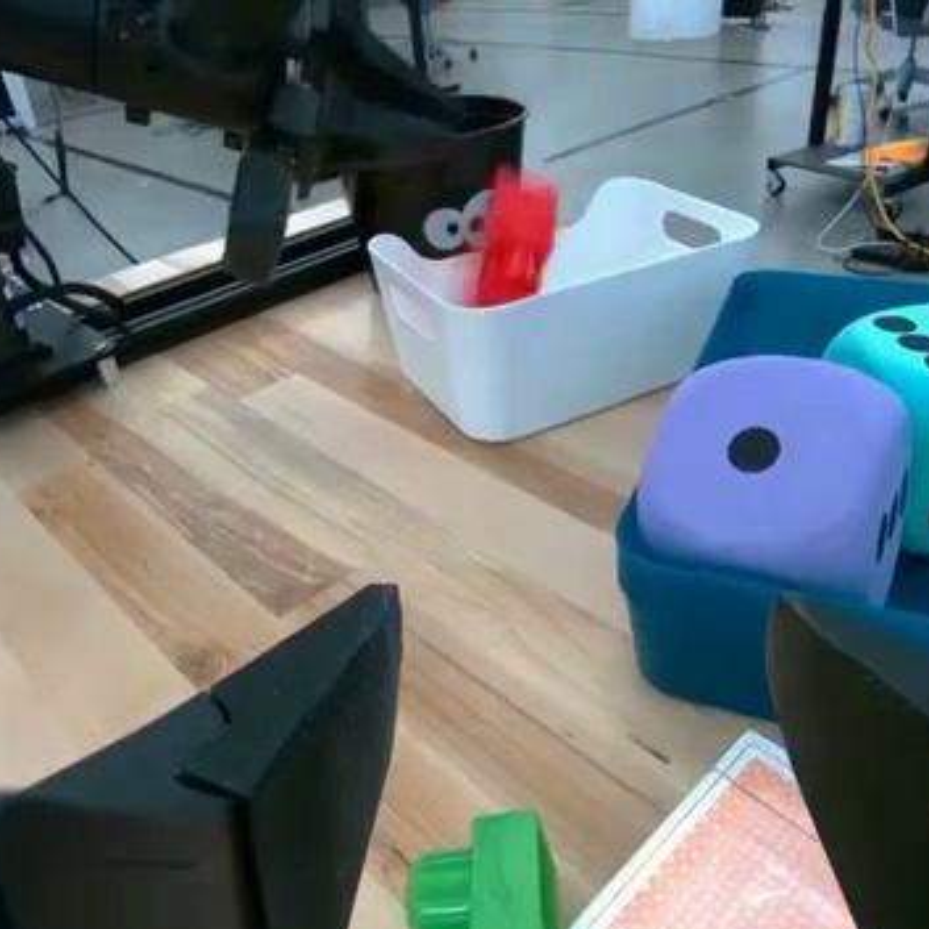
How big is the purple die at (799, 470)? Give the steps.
Physical size ≈ 8.6 cm
Endpoints: (655, 438), (904, 495)
Size in the image = sqrt((904 - 655)^2 + (495 - 438)^2) = 255 px
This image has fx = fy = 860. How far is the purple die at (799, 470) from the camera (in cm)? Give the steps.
Distance from the camera = focal length * physical size / size in the image = 860 * 8.6 / 255 = 29.0 cm
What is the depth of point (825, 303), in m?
0.451
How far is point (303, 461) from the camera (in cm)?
46.0
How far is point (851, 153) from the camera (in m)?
3.272
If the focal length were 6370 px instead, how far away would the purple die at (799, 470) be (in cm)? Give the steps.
Distance from the camera = focal length * physical size / size in the image = 6370 * 8.6 / 255 = 214.8 cm
